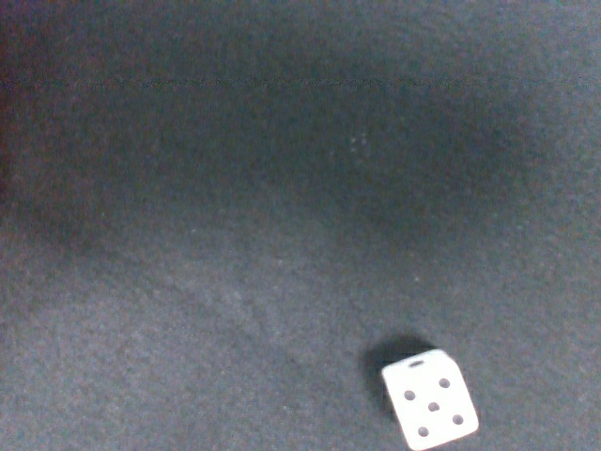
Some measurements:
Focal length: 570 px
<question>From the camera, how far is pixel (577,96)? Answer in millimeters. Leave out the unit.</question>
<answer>144</answer>
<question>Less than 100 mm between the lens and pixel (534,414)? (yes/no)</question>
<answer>No.</answer>
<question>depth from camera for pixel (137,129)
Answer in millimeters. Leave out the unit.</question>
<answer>146</answer>
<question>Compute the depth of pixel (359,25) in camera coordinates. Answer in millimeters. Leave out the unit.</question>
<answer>146</answer>
